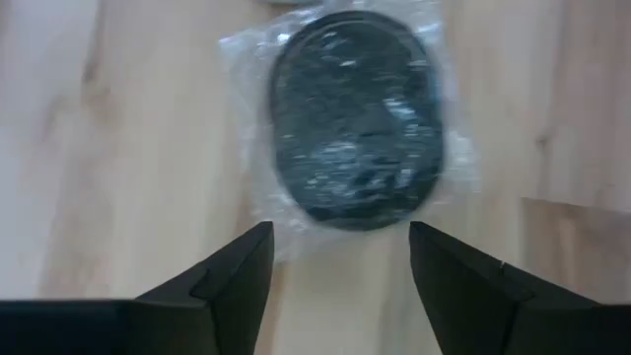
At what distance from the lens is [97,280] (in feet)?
0.525

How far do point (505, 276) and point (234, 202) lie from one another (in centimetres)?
11.4

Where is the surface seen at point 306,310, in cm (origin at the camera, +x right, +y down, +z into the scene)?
(-0.5, 5.6, 13.9)

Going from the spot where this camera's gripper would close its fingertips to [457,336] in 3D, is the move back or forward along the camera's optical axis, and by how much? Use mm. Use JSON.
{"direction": "back", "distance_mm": 33}

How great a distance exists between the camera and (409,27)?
0.455 feet

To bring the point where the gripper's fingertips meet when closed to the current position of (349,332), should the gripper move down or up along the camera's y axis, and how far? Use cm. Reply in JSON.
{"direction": "down", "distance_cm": 4.5}

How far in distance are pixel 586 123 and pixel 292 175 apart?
0.119 m

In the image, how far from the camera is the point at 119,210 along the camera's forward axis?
16.1 cm

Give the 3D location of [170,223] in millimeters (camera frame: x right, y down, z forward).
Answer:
(-72, 21, 155)

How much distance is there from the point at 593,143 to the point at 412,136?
70 millimetres

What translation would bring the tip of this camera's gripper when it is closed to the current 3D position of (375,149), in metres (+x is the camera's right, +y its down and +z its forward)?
(0.013, -0.032, 0.019)

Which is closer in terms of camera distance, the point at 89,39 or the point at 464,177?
the point at 464,177

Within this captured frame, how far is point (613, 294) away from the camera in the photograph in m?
0.118

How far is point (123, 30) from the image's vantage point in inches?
6.66

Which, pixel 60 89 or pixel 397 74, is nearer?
pixel 397 74

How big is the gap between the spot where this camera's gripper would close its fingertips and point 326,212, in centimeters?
2.4

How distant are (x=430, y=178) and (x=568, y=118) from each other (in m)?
0.059

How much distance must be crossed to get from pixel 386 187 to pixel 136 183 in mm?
124

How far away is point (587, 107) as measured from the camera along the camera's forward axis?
0.409 feet

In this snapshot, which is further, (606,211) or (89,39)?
(89,39)

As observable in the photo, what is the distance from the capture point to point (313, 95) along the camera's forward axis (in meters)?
0.136

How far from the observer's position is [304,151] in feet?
0.444

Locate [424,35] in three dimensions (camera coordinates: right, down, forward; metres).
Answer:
(0.047, -0.064, 0.139)

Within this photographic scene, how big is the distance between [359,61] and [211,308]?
11.2cm

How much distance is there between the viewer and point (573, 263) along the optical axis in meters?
0.121
